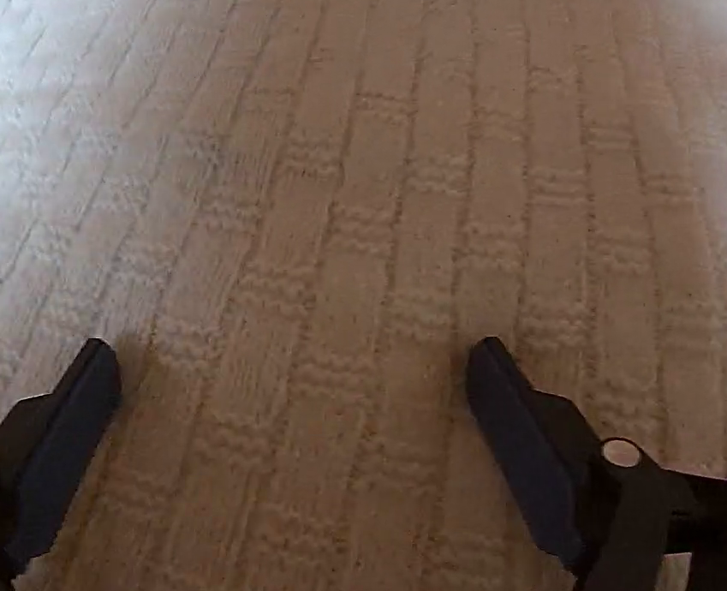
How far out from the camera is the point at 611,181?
0.130 meters

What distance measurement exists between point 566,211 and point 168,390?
0.107 m

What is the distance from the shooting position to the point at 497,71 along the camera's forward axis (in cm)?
14.6

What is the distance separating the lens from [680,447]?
102 millimetres

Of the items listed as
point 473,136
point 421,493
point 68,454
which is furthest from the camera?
point 473,136

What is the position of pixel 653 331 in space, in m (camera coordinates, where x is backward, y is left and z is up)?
(-0.114, -0.070, -0.011)

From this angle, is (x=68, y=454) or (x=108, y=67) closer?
(x=68, y=454)

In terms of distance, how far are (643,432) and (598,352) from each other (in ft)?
0.073

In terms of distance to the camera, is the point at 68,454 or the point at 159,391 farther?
the point at 159,391

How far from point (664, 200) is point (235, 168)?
0.119m

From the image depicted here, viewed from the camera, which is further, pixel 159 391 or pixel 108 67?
pixel 108 67

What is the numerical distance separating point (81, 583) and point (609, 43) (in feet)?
0.708

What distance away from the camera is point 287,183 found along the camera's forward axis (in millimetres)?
135

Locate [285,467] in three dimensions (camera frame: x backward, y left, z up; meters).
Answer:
(-0.109, 0.016, -0.037)

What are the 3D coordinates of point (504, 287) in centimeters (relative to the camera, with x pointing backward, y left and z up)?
(-12.2, -3.4, 0.1)

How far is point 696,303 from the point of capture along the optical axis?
0.374 ft

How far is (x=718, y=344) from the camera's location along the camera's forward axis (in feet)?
0.358

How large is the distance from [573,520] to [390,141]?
0.344 feet

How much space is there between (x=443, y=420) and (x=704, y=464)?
0.065 m

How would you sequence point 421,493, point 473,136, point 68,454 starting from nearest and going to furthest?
point 68,454, point 421,493, point 473,136

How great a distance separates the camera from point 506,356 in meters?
0.107

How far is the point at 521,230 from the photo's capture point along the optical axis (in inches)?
5.01

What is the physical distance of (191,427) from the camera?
0.112 meters
